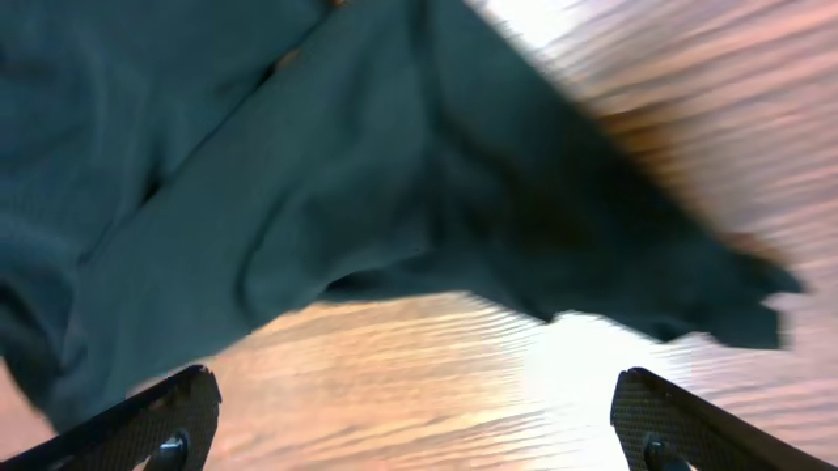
What lateral offset do the fingertips have to make up to be aligned with the fabric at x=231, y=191?
(A) 0.102 meters to the left (B) 0.102 meters to the right
A
